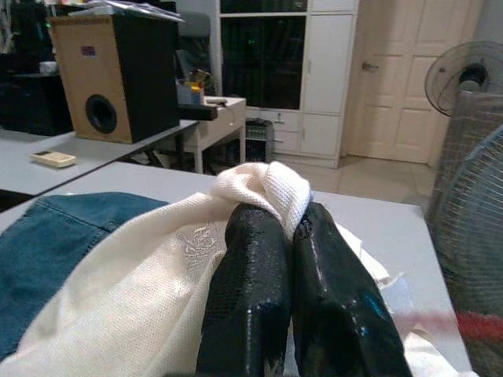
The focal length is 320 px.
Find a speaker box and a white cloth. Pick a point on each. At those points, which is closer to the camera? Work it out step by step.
Speaker box: at (114, 58), depth ≈ 81.9 cm
White cloth: at (122, 317), depth ≈ 10.4 cm
Comparison: 10.4 < 81.9
Answer: white cloth
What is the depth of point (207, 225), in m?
0.11
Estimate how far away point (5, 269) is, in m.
0.29
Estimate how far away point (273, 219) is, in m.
0.08
